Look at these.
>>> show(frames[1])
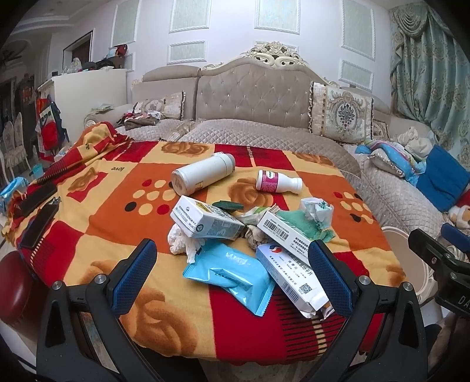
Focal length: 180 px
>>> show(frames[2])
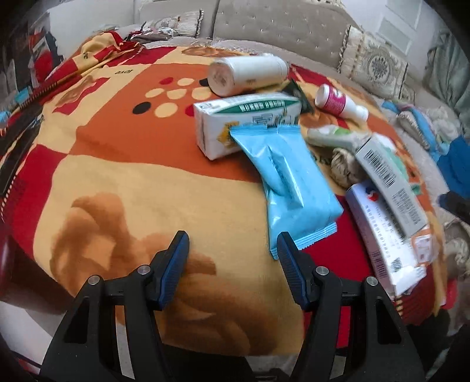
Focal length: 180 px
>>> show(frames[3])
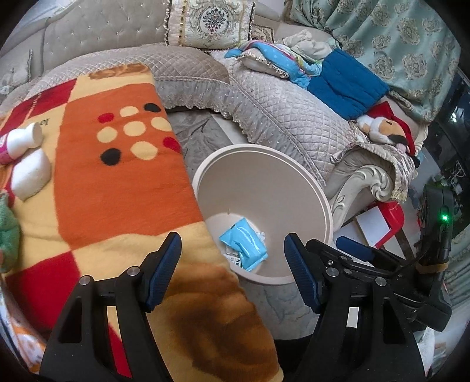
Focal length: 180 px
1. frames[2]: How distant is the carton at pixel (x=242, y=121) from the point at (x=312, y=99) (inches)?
9.9 inches
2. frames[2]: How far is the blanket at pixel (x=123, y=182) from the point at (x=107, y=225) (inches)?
1.8 inches
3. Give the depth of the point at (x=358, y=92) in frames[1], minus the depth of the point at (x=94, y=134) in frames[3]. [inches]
45.4 inches
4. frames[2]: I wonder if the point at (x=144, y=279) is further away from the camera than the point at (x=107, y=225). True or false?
False
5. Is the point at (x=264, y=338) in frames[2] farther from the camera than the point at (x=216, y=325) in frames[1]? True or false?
False
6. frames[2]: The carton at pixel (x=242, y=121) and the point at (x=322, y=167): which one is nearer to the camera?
The carton at pixel (x=242, y=121)
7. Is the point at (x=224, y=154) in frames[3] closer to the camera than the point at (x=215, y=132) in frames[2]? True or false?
False
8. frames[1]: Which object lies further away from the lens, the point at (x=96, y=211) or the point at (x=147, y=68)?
The point at (x=147, y=68)
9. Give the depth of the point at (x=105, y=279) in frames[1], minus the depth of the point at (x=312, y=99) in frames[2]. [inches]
-9.6 inches
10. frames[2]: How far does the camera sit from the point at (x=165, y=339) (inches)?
3.4 inches
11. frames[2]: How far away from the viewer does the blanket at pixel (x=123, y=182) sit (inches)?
5.9 inches
